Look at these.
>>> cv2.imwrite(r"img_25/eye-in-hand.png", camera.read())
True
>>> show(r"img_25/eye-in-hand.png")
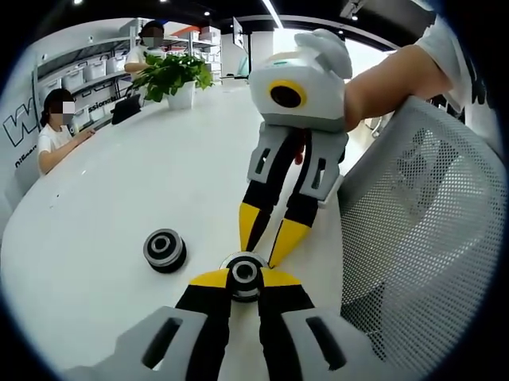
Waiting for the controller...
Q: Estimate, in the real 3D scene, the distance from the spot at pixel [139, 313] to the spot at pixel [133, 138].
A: I'd say 50.7 cm.
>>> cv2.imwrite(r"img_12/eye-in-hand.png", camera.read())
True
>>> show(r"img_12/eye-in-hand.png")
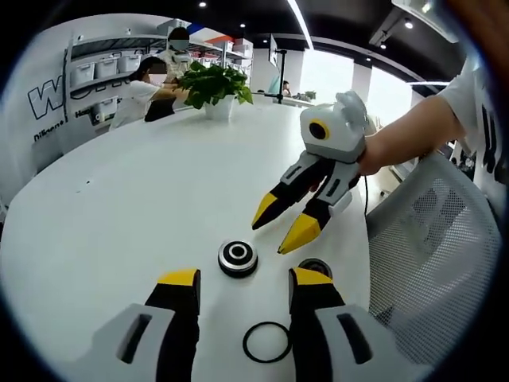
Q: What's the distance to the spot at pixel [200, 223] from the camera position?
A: 22.4 cm, roughly.
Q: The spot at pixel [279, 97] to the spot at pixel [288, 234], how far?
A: Roughly 200.7 cm in a straight line.
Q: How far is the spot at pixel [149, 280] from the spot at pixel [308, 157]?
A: Close to 25.2 cm.
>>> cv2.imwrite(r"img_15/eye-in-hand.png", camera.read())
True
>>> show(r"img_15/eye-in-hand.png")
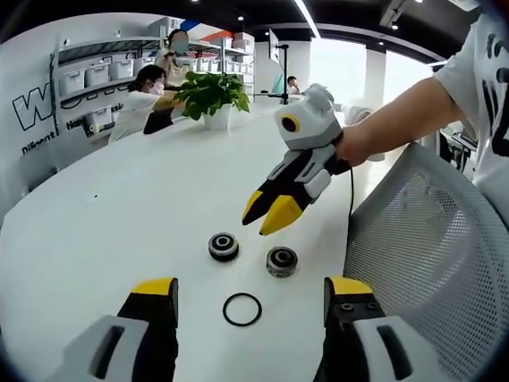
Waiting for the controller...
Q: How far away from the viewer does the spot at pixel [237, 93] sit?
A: It's roughly 79.0 cm from the lens.
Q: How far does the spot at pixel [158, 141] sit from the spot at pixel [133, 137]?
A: Straight line: 29.9 cm.
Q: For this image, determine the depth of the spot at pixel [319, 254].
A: About 25.9 cm.
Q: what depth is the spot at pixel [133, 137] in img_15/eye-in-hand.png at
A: I'd estimate 91.1 cm.
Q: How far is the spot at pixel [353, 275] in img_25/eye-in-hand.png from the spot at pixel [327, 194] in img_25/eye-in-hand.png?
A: Roughly 10.3 cm.
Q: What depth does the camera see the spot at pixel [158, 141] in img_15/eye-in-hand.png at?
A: It's 78.3 cm away.
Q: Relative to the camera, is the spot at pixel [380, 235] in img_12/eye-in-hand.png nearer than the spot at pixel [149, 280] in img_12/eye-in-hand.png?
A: No.
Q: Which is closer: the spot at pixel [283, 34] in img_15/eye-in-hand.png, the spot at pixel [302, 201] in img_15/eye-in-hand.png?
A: Pretty sure it's the spot at pixel [302, 201] in img_15/eye-in-hand.png.
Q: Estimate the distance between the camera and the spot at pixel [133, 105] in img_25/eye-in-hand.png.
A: About 71.7 cm.
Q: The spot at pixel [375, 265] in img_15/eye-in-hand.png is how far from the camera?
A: 21.3 cm, roughly.
